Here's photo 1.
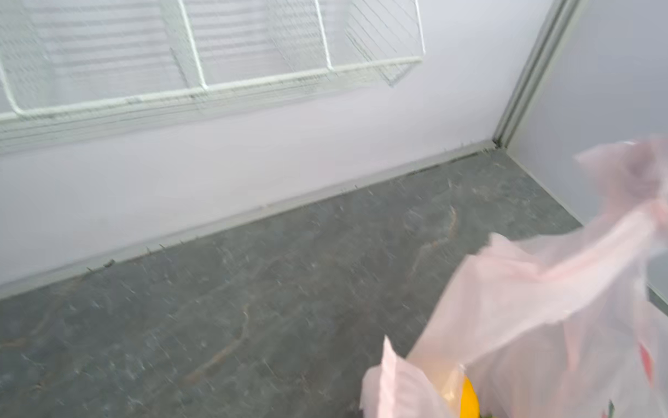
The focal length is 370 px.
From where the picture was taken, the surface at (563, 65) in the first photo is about 668 mm away.
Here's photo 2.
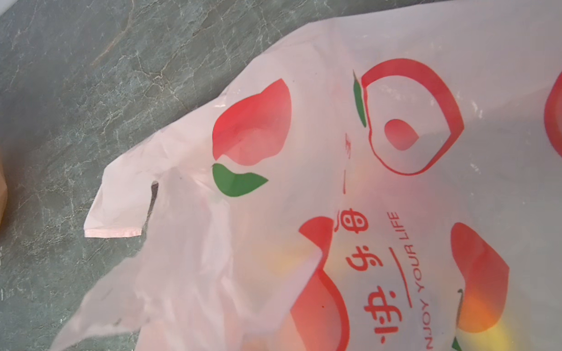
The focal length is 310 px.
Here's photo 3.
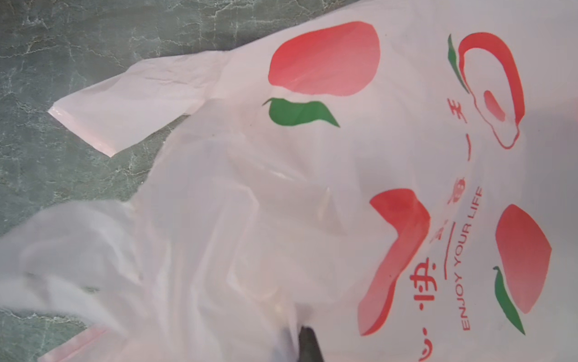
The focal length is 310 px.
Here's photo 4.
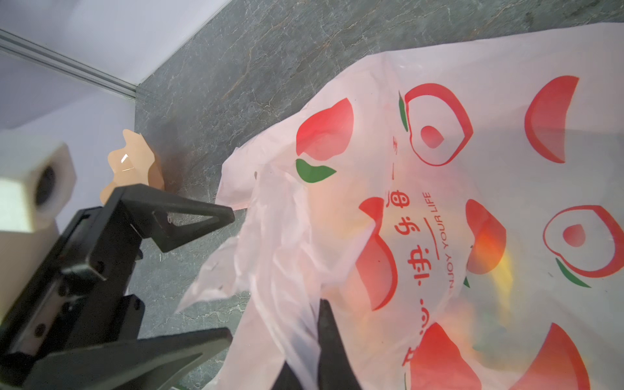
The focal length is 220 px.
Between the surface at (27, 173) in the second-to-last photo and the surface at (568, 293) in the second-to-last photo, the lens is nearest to the surface at (568, 293) in the second-to-last photo.
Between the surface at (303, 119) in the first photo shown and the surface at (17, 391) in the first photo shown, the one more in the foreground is the surface at (17, 391) in the first photo shown.
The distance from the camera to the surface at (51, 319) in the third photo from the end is 343 mm.
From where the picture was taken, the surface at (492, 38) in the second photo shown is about 229 mm away.
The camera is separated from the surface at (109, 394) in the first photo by 428 mm.
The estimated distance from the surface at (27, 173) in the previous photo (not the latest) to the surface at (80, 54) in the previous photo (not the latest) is 122 mm.
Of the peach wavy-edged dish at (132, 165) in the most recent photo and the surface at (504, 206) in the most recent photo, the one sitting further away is the peach wavy-edged dish at (132, 165) in the most recent photo.
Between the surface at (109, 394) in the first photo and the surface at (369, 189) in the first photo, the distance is 468 mm.
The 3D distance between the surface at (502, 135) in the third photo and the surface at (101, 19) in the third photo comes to 374 mm.
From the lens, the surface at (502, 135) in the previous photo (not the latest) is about 217 mm away.
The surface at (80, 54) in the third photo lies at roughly 307 mm from the camera.
